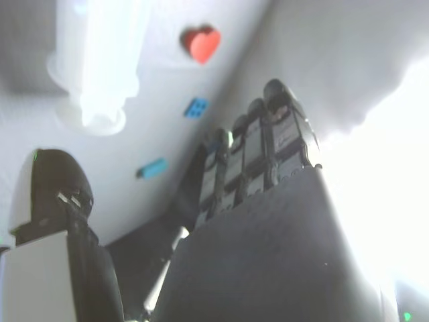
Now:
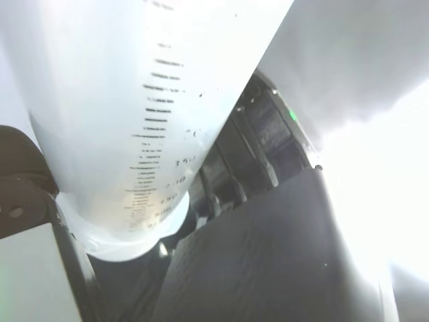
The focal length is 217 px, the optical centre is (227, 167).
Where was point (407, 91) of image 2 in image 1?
[374, 107]
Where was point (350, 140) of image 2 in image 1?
[335, 151]
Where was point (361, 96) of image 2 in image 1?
[337, 114]
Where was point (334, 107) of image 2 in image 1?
[317, 124]
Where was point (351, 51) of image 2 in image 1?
[323, 80]
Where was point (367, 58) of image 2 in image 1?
[336, 84]
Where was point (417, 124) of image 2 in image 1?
[389, 134]
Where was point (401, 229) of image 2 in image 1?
[398, 237]
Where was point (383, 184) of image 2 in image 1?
[371, 190]
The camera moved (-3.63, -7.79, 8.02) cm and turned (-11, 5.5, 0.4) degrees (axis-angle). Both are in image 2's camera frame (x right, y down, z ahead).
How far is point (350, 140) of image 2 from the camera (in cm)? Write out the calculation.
Match in image 1: (335, 151)
Lens distortion: small
Without the rotation = (335, 151) rotated by (11, -5.5, -0.4) degrees = (313, 109)
Shift in x = 313 − 350 = -37 px
Pixels from centre = 313 − 227 = 86 px
Depth = (focal length × move right − pixels from centre × move ahead) ÷ shift = (217 × (-3.63) − 86 × 8.02) ÷ (-37) = (-787.71 − 689.72) ÷ (-37) = -1477.43 ÷ (-37) = 39.9 cm
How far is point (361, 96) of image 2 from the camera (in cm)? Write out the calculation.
Match in image 1: (337, 114)
Lens distortion: small
Without the rotation = (337, 114) rotated by (11, -5.5, -0.4) degrees = (318, 70)
Shift in x = 318 − 361 = -43 px
Pixels from centre = 318 − 227 = 91 px
Depth = (focal length × move right − pixels from centre × move ahead) ÷ shift = (217 × (-3.63) − 91 × 8.02) ÷ (-43) = (-787.71 − 729.82) ÷ (-43) = -1517.53 ÷ (-43) = 35.3 cm
